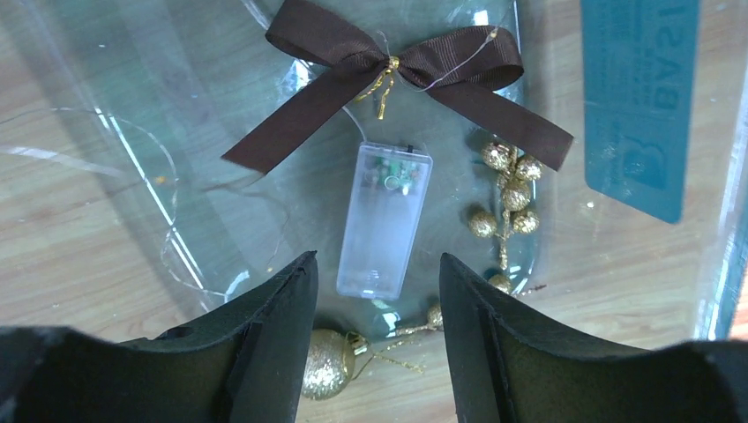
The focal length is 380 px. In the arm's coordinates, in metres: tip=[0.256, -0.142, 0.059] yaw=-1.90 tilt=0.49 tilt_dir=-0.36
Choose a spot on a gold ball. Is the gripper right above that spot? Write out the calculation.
Gold ball: at (331, 357)
Going straight down, the gripper lands at: (376, 218)
Error right in the picture ≈ -0.023 m
Error up in the picture ≈ -0.074 m
Picture right, in the arm's axes = (cos(yaw), sin(yaw)) = (cos(-1.90), sin(-1.90)) = (-0.323, -0.946)
Picture up, in the arm's axes = (-sin(yaw), cos(yaw)) = (0.946, -0.323)
Move = error right · picture right + error up · picture up = -0.023 · (-0.323, -0.946) + (-0.074) · (0.946, -0.323) = (-0.063, 0.046) m
Goal = tip + move = (0.256, -0.142) + (-0.063, 0.046) = (0.193, -0.096) m
Distance to move = √((-0.063)² + 0.046²) = 0.078 m
Lined up (within 0.02 m)? 0.078 ≥ 0.02, so no
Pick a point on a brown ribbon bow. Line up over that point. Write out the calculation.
Brown ribbon bow: at (310, 33)
Going straight down, the gripper lands at: (376, 218)
Error right in the picture ≈ -0.026 m
Error up in the picture ≈ 0.081 m
Picture right, in the arm's axes = (cos(yaw), sin(yaw)) = (cos(-1.90), sin(-1.90)) = (-0.323, -0.946)
Picture up, in the arm's axes = (-sin(yaw), cos(yaw)) = (0.946, -0.323)
Move = error right · picture right + error up · picture up = -0.026 · (-0.323, -0.946) + 0.081 · (0.946, -0.323) = (0.085, -0.002) m
Goal = tip + move = (0.256, -0.142) + (0.085, -0.002) = (0.341, -0.144) m
Distance to move = √(0.085² + (-0.002)²) = 0.085 m
Lined up before the move (within 0.02 m)? 0.085 ≥ 0.02, so no
